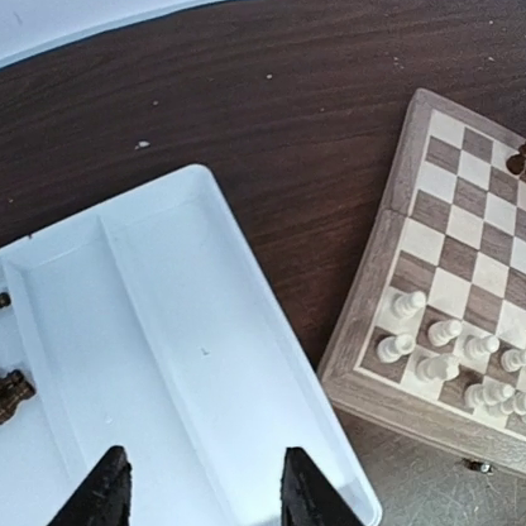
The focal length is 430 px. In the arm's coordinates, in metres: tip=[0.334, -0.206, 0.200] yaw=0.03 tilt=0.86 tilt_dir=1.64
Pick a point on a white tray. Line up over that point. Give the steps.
White tray: pixel (144, 325)
Where the gripper would land: (221, 444)
Gap right in the image: about -0.052 m
Gap up in the image: about 0.080 m
Image right, in the arm's axes = (cos(yaw), sin(yaw)) = (cos(0.03), sin(0.03)) = (1.000, 0.030)
Image up, in the arm's axes = (-sin(yaw), cos(yaw)) = (-0.030, 1.000)
Move = gap right * image right + gap up * image up = -0.052 * (1.000, 0.030) + 0.080 * (-0.030, 1.000) = (-0.054, 0.078) m
New position = tip + move = (0.334, -0.206) + (-0.054, 0.078) = (0.280, -0.128) m
Distance to move = sqrt((-0.054)^2 + 0.078^2) = 0.095 m
Lined up to begin with (within 0.02 m)? 0.095 >= 0.02, so no
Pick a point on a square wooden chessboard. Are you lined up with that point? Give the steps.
Square wooden chessboard: pixel (467, 234)
Where the gripper would land: (221, 444)
Gap right in the image: about 0.190 m
Gap up in the image: about 0.136 m
Image right, in the arm's axes = (cos(yaw), sin(yaw)) = (cos(0.03), sin(0.03)) = (1.000, 0.030)
Image up, in the arm's axes = (-sin(yaw), cos(yaw)) = (-0.030, 1.000)
Move = gap right * image right + gap up * image up = 0.190 * (1.000, 0.030) + 0.136 * (-0.030, 1.000) = (0.186, 0.142) m
New position = tip + move = (0.334, -0.206) + (0.186, 0.142) = (0.520, -0.064) m
Distance to move = sqrt(0.186^2 + 0.142^2) = 0.234 m
Lined up (within 0.02 m)? 0.234 >= 0.02, so no
